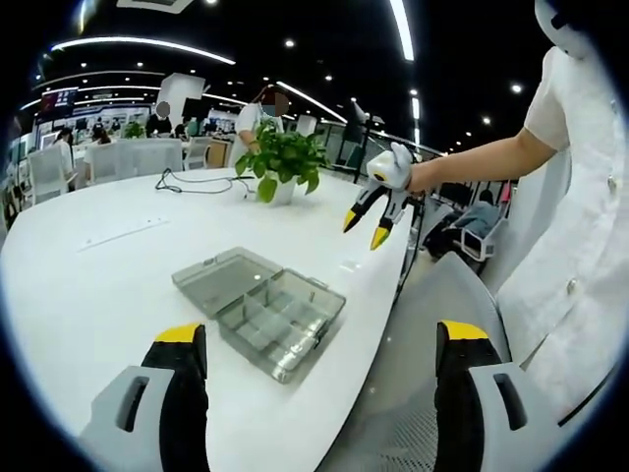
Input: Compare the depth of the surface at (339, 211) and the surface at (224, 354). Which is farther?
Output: the surface at (339, 211)
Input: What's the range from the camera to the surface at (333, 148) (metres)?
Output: 5.277 m
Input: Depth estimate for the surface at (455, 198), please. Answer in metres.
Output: 3.066 m
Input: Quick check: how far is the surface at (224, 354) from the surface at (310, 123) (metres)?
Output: 5.929 m
